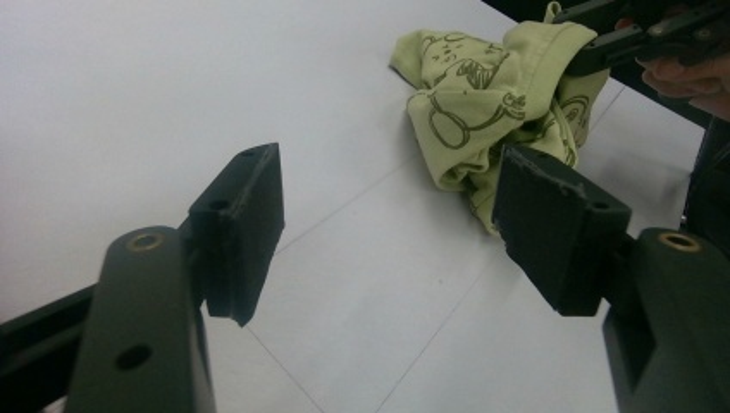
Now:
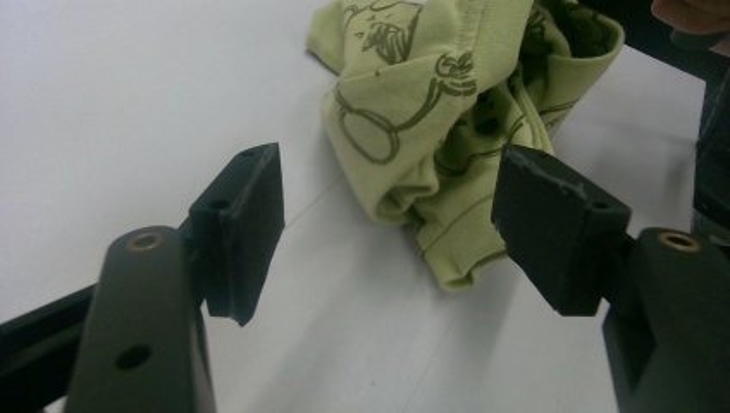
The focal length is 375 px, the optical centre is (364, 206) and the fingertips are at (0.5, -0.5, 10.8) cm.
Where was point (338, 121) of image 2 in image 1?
[428, 116]
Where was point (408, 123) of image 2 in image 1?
[478, 127]
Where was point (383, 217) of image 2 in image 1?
[444, 185]
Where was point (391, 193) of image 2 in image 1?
[453, 168]
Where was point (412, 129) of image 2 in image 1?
[479, 131]
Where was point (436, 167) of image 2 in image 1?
[489, 155]
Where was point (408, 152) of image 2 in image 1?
[473, 144]
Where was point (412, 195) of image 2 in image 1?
[466, 169]
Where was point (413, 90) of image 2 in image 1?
[486, 108]
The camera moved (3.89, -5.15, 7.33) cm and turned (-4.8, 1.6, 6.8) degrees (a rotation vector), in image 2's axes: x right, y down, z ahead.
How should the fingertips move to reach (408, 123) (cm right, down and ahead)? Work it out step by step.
In image 1: (478, 127)
Lens distortion: small
Corrected for the turn = (478, 127) rotated by (4.8, -1.6, -6.8) degrees = (457, 82)
Shift in x = 457 - 408 = 49 px
Pixels from centre = 457 - 364 = 93 px
Depth = (focal length * move right - pixels from centre * move ahead) / shift = (375 * 3.89 - 93 * 7.33) / 49 = (1458.75 - 681.69) / 49 = 777.06 / 49 = 15.9 cm
Right of the camera = (x - centre x) * depth / focal length = (408 - 364) * 15.9 / 375 = 1.9 cm
Down from the camera = (y - centre y) * depth / focal length = (123 - 206) * 15.9 / 375 = -3.5 cm
From the fingertips = (right, down, depth) - fingertips = (1.9, -3.5, 15.9) - (0.5, -0.5, 10.8) = (1.4, -3.0, 5.1) cm
If I closed now, would that point be between the fingertips? no
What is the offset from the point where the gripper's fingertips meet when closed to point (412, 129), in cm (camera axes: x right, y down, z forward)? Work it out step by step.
In image 1: (479, 131)
Lens distortion: small
Corrected for the turn = (479, 131) rotated by (4.8, -1.6, -6.8) degrees = (458, 86)
Shift in x = 458 - 412 = 46 px
Pixels from centre = 458 - 364 = 94 px
Depth = (focal length * move right - pixels from centre * move ahead) / shift = (375 * 3.89 - 94 * 7.33) / 46 = (1458.75 - 689.02) / 46 = 769.73 / 46 = 16.7 cm
Right of the camera = (x - centre x) * depth / focal length = (412 - 364) * 16.7 / 375 = 2.1 cm
Down from the camera = (y - centre y) * depth / focal length = (129 - 206) * 16.7 / 375 = -3.4 cm
From the fingertips = (right, down, depth) - fingertips = (2.1, -3.4, 16.7) - (0.5, -0.5, 10.8) = (1.6, -2.9, 5.9) cm
If I closed now, would that point be between the fingertips? no
